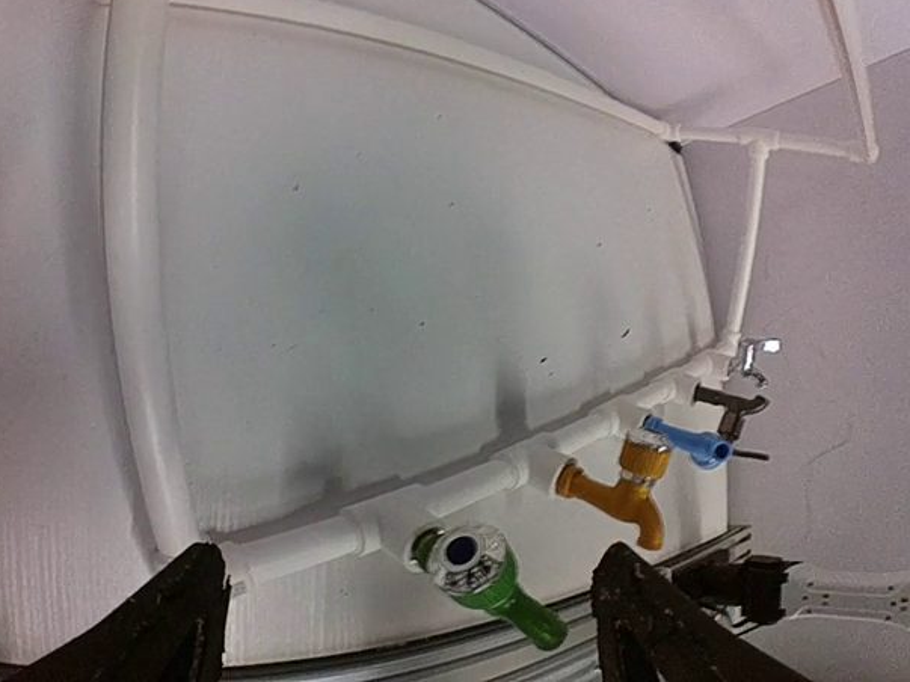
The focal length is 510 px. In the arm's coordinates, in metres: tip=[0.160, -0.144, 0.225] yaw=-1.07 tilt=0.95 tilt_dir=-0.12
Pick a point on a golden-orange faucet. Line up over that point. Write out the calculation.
Golden-orange faucet: at (627, 501)
Going straight down, the gripper lands at: (191, 493)
Offset right in the picture ≈ 0.280 m
Offset up in the picture ≈ -0.018 m
Picture right, in the arm's axes = (cos(yaw), sin(yaw)) = (cos(-1.07), sin(-1.07)) = (0.480, -0.877)
Picture up, in the arm's axes = (-sin(yaw), cos(yaw)) = (0.877, 0.480)
Move = offset right * picture right + offset up * picture up = 0.280 * (0.480, -0.877) + (-0.018) * (0.877, 0.480) = (0.119, -0.254) m
New position = tip + move = (0.160, -0.144) + (0.119, -0.254) = (0.279, -0.398) m
Distance to move = sqrt(0.119^2 + (-0.254)^2) = 0.280 m
Lined up already (within 0.02 m)? 0.280 >= 0.02, so no
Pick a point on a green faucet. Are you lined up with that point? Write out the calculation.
Green faucet: at (468, 560)
Going straight down, the gripper lands at: (191, 493)
Offset right in the picture ≈ 0.103 m
Offset up in the picture ≈ -0.027 m
Picture right, in the arm's axes = (cos(yaw), sin(yaw)) = (cos(-1.07), sin(-1.07)) = (0.480, -0.877)
Picture up, in the arm's axes = (-sin(yaw), cos(yaw)) = (0.877, 0.480)
Move = offset right * picture right + offset up * picture up = 0.103 * (0.480, -0.877) + (-0.027) * (0.877, 0.480) = (0.026, -0.103) m
New position = tip + move = (0.160, -0.144) + (0.026, -0.103) = (0.186, -0.247) m
Distance to move = sqrt(0.026^2 + (-0.103)^2) = 0.106 m
Lined up (within 0.02 m)? 0.106 >= 0.02, so no
